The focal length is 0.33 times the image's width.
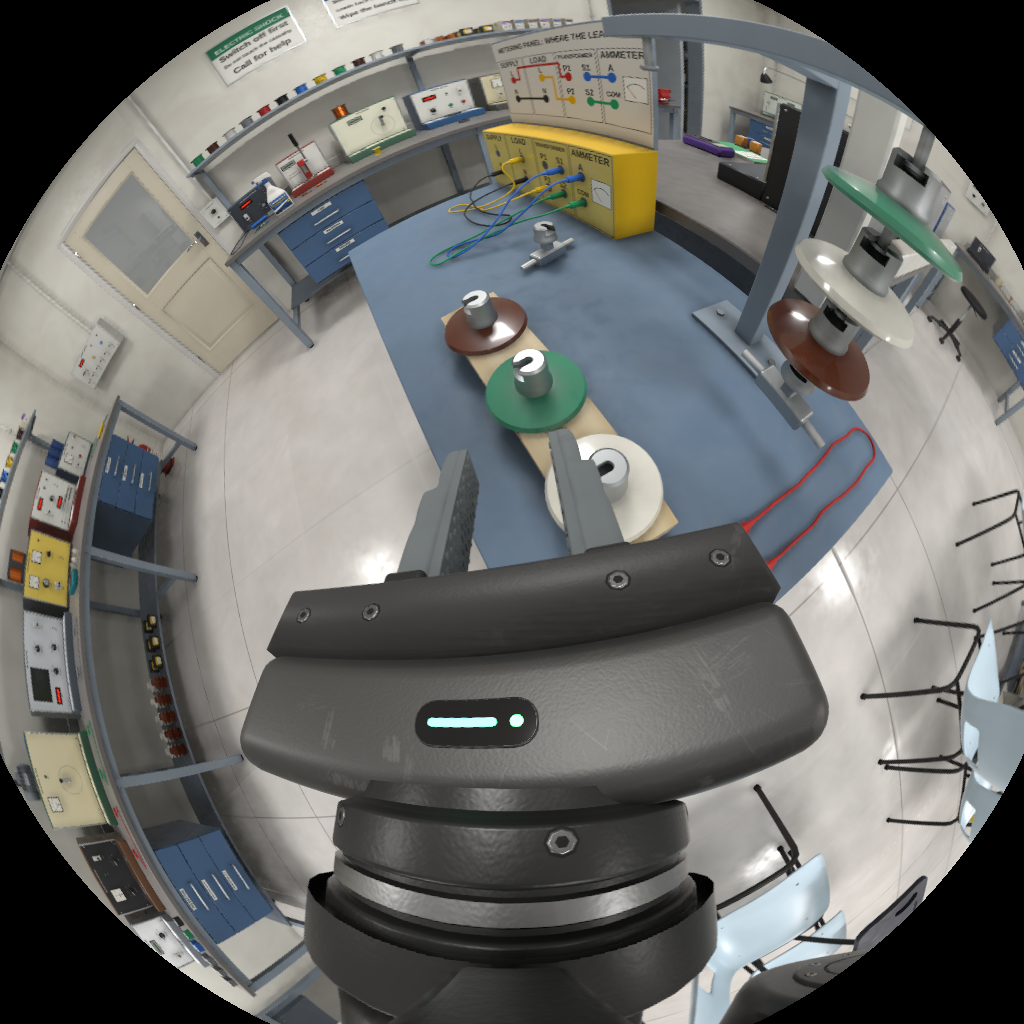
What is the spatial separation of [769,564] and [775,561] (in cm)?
1.1

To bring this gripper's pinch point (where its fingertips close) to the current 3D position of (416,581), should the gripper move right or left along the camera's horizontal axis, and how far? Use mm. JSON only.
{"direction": "left", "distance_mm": 21}

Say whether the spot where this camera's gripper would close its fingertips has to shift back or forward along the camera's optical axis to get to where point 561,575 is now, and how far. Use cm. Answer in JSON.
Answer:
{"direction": "back", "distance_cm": 8.8}

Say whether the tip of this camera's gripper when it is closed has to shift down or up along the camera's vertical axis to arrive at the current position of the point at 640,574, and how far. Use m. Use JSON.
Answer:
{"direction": "down", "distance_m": 0.035}

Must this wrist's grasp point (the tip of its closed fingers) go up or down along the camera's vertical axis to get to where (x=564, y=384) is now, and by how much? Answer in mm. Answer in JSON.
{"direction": "up", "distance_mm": 101}

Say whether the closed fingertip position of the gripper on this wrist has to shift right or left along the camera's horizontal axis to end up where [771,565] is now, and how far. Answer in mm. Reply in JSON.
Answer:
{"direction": "right", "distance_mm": 250}

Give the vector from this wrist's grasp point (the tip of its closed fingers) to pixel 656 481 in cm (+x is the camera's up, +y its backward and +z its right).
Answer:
(0.3, -12.4, 12.4)

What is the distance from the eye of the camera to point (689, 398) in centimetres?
33.6

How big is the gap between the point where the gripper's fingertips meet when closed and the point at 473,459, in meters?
0.220

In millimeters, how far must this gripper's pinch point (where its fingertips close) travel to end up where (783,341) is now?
219

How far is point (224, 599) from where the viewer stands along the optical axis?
1.321m

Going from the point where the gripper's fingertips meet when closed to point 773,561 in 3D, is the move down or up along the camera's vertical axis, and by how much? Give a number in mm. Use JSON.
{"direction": "down", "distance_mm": 72}

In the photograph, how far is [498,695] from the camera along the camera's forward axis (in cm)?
4.6

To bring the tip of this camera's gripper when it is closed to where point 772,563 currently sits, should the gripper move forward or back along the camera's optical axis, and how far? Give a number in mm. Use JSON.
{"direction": "forward", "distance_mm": 111}

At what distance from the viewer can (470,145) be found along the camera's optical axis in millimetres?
1410

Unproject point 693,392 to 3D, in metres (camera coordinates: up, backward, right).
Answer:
(0.137, -0.337, 0.208)

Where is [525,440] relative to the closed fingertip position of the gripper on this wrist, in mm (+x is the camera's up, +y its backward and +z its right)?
(44, -167, 13)

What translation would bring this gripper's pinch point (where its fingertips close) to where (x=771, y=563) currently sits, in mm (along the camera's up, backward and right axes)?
(-74, -112, 252)
